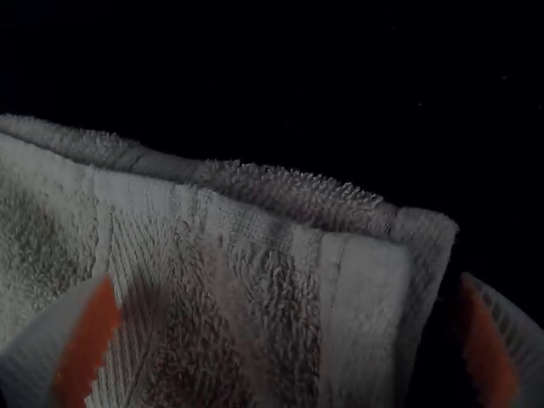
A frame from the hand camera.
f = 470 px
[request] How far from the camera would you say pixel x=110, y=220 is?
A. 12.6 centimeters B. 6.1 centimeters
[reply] A. 12.6 centimeters
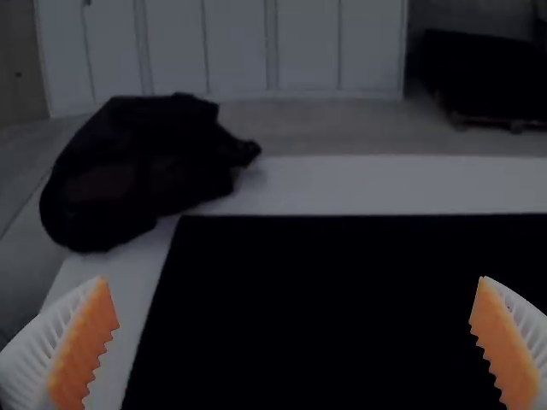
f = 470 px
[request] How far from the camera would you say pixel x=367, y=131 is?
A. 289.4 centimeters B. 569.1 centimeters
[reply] A. 289.4 centimeters
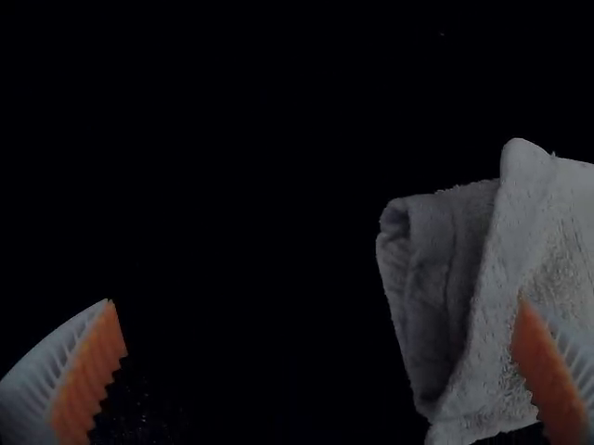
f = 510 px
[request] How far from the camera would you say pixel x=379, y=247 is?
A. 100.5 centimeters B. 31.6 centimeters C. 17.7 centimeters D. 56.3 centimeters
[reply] C. 17.7 centimeters
